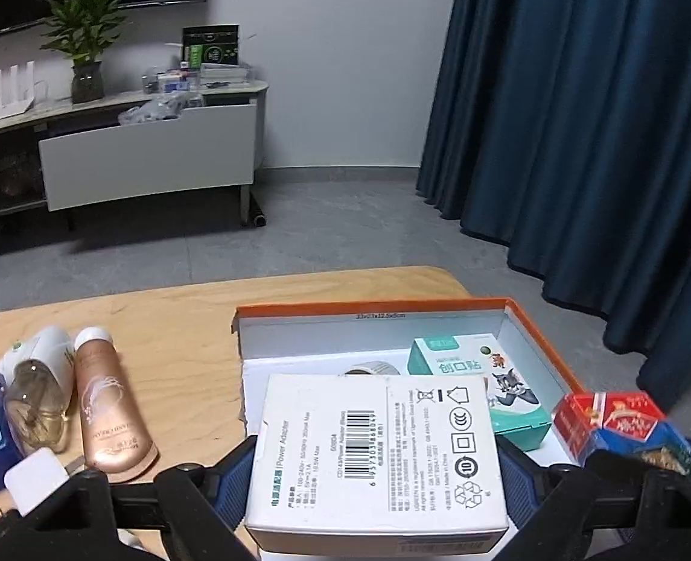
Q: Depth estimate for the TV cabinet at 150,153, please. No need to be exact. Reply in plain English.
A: About 43 in from the camera.
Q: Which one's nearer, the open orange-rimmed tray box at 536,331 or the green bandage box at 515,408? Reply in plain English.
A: Pretty sure it's the green bandage box.
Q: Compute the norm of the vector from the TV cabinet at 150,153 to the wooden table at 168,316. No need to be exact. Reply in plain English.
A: I get 35 in.
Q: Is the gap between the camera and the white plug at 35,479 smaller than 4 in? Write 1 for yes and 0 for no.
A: 0
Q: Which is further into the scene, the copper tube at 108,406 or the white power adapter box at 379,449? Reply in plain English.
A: the copper tube
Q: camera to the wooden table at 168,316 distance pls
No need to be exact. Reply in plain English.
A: About 15 in from the camera.
